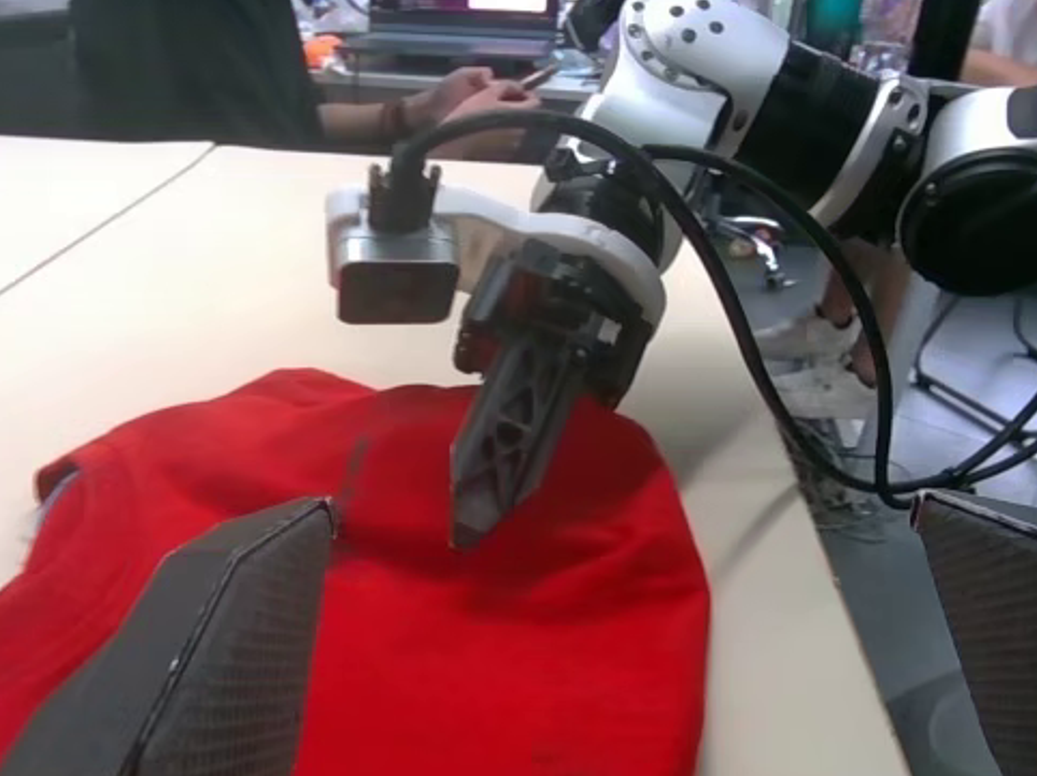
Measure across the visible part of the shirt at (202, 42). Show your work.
Real span ≈ 24.6 cm
Endpoints: (74, 42), (300, 42)
Span in pixels = 300 - 74 = 226 px
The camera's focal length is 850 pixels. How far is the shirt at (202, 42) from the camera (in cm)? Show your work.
Distance = focal length × real span / span in pixels = 850 × 24.6 / 226 = 92.5 cm
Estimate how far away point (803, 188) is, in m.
0.331
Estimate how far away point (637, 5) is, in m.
0.321
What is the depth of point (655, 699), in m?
0.218
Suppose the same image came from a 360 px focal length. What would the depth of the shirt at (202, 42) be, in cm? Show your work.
Distance = focal length × real span / span in pixels = 360 × 24.6 / 226 = 39.2 cm
